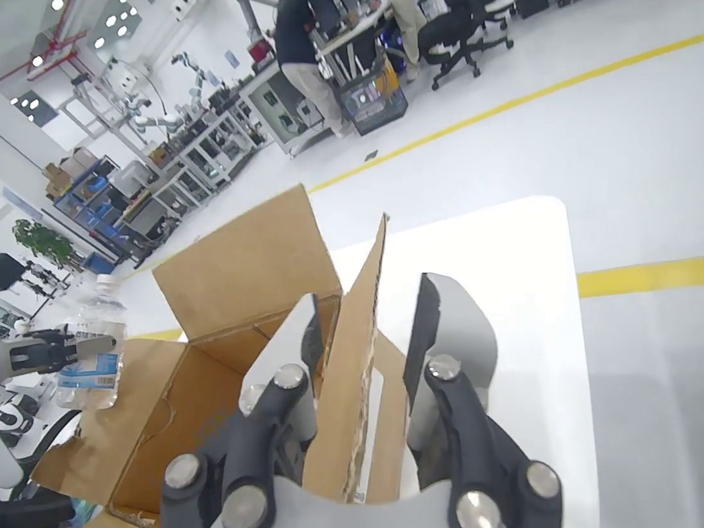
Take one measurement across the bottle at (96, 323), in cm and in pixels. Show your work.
Physical size ≈ 18.2 cm
Endpoints: (83, 409), (105, 274)
Size in pixels = √((105 - 83)² + (409 - 274)²) = 137 px
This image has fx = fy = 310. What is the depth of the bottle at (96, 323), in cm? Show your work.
Depth = focal length × physical size / size in pixels = 310 × 18.2 / 137 = 41.2 cm
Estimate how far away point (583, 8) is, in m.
2.146
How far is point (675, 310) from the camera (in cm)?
79.5
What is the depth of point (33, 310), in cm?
513.0
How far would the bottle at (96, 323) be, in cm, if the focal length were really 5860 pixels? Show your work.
Depth = focal length × physical size / size in pixels = 5860 × 18.2 / 137 = 778.5 cm
